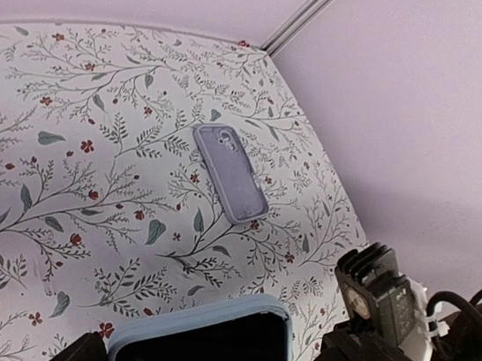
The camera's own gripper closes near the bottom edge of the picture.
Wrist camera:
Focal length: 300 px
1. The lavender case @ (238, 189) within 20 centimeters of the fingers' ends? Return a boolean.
false
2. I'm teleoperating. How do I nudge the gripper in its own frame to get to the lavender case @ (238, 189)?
right by 1.1 centimeters / down by 7.7 centimeters / forward by 32.6 centimeters
